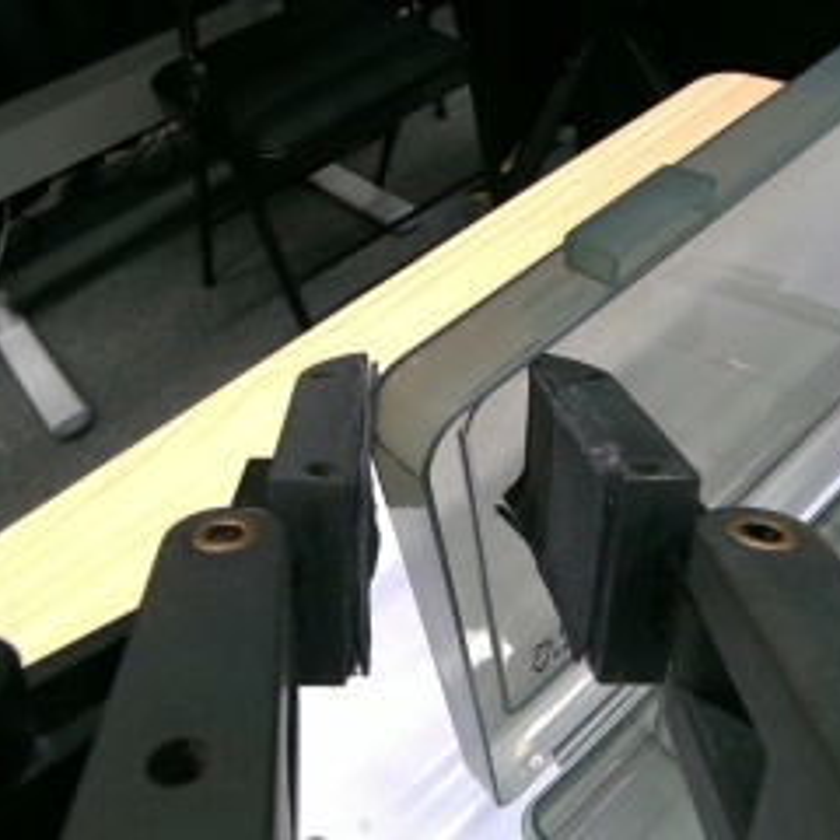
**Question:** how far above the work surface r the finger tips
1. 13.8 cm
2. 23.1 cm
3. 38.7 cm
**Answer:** 1

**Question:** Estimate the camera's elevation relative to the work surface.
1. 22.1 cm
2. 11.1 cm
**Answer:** 1

